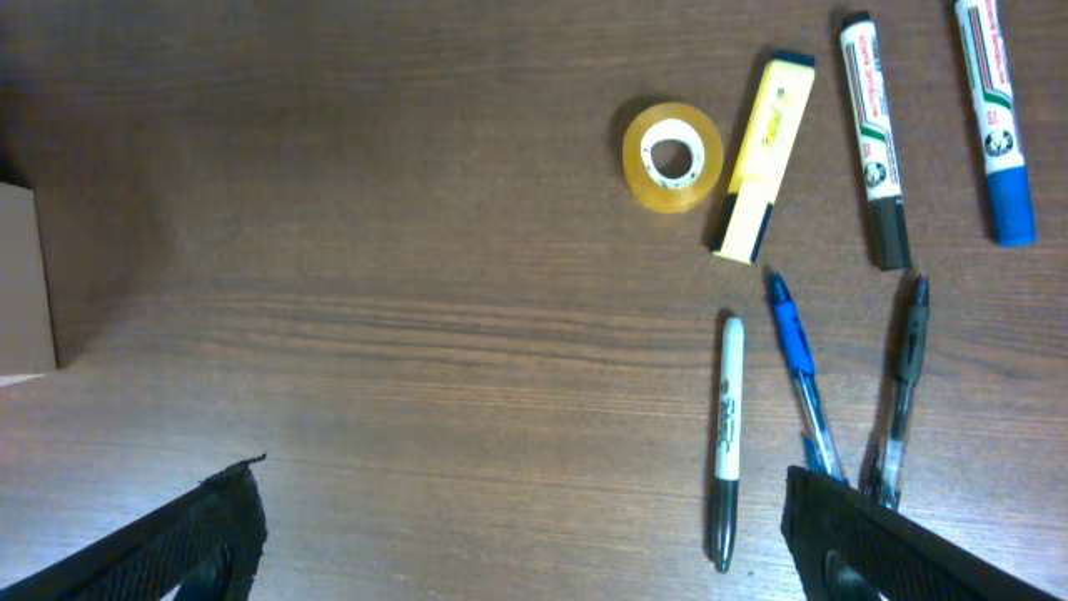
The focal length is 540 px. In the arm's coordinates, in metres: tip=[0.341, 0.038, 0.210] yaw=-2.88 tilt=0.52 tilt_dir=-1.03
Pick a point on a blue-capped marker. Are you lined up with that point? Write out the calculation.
Blue-capped marker: at (992, 141)
Where the gripper would land: (591, 386)
Offset right in the picture ≈ 0.204 m
Offset up in the picture ≈ 0.129 m
Picture right, in the arm's axes = (cos(yaw), sin(yaw)) = (cos(-2.88), sin(-2.88)) = (-0.966, -0.259)
Picture up, in the arm's axes = (-sin(yaw), cos(yaw)) = (0.259, -0.966)
Move = offset right × picture right + offset up × picture up = 0.204 × (-0.966, -0.259) + 0.129 × (0.259, -0.966) = (-0.164, -0.177) m
Goal = tip + move = (0.341, 0.038) + (-0.164, -0.177) = (0.177, -0.139) m
Length of the move = √((-0.164)² + (-0.177)²) = 0.241 m
Lined up (within 0.02 m)? 0.241 ≥ 0.02, so no
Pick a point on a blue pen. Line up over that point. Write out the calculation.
Blue pen: at (821, 451)
Where the gripper would land: (591, 386)
Offset right in the picture ≈ 0.121 m
Offset up in the picture ≈ -0.031 m
Picture right, in the arm's axes = (cos(yaw), sin(yaw)) = (cos(-2.88), sin(-2.88)) = (-0.966, -0.259)
Picture up, in the arm's axes = (-sin(yaw), cos(yaw)) = (0.259, -0.966)
Move = offset right × picture right + offset up × picture up = 0.121 × (-0.966, -0.259) + (-0.031) × (0.259, -0.966) = (-0.125, -0.001) m
Goal = tip + move = (0.341, 0.038) + (-0.125, -0.001) = (0.216, 0.037) m
Length of the move = √((-0.125)² + (-0.001)²) = 0.125 m
Lined up to begin with (within 0.02 m)? 0.125 ≥ 0.02, so no
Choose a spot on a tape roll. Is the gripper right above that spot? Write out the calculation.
Tape roll: at (673, 122)
Where the gripper would land: (591, 386)
Offset right in the picture ≈ 0.046 m
Offset up in the picture ≈ 0.145 m
Picture right, in the arm's axes = (cos(yaw), sin(yaw)) = (cos(-2.88), sin(-2.88)) = (-0.966, -0.259)
Picture up, in the arm's axes = (-sin(yaw), cos(yaw)) = (0.259, -0.966)
Move = offset right × picture right + offset up × picture up = 0.046 × (-0.966, -0.259) + 0.145 × (0.259, -0.966) = (-0.007, -0.152) m
Goal = tip + move = (0.341, 0.038) + (-0.007, -0.152) = (0.334, -0.114) m
Length of the move = √((-0.007)² + (-0.152)²) = 0.152 m
Lined up (within 0.02 m)? 0.152 ≥ 0.02, so no
